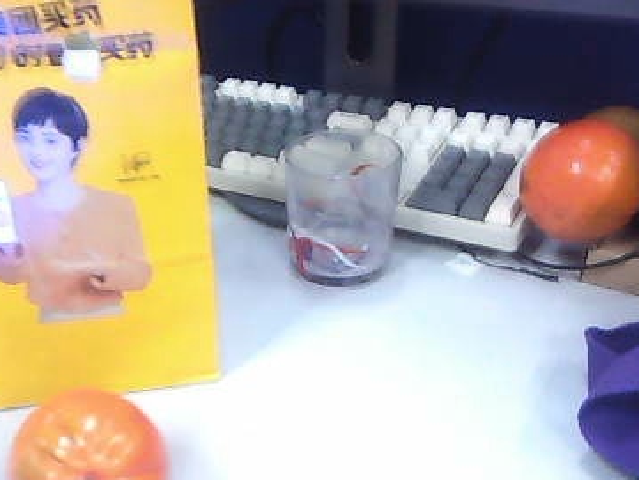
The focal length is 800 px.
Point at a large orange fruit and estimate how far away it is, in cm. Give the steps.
Position in the image: (583, 186)
Opposite edges: (542, 138), (626, 222)
Span in the image = √((626 - 542)² + (222 - 138)²) = 119 px
Physical span ≈ 7.7 cm
Depth = focal length × physical span / span in the image = 800 × 7.7 / 119 = 51.8 cm
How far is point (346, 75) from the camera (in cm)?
71.7
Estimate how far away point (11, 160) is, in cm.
40.2
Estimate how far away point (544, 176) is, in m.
0.531
